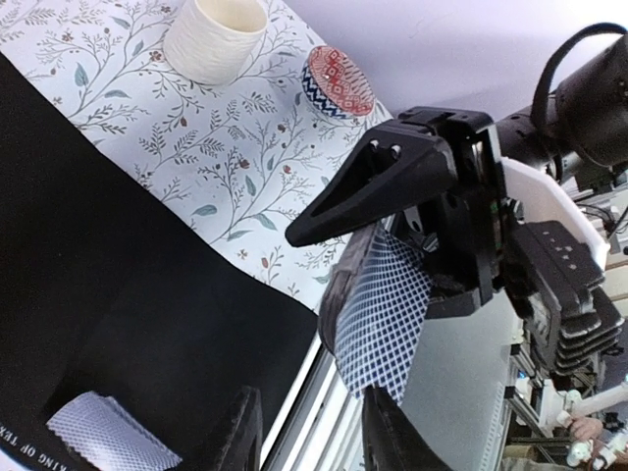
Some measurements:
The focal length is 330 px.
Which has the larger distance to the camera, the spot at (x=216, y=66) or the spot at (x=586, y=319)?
The spot at (x=216, y=66)

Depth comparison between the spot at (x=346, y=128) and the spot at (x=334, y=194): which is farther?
The spot at (x=346, y=128)

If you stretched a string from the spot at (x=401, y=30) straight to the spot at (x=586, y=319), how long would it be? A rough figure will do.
59 cm

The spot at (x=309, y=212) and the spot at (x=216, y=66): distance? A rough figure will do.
25 cm

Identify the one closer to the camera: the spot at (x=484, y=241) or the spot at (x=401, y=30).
The spot at (x=484, y=241)

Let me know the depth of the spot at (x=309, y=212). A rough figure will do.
15 cm

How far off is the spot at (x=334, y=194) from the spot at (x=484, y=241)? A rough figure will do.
8 cm

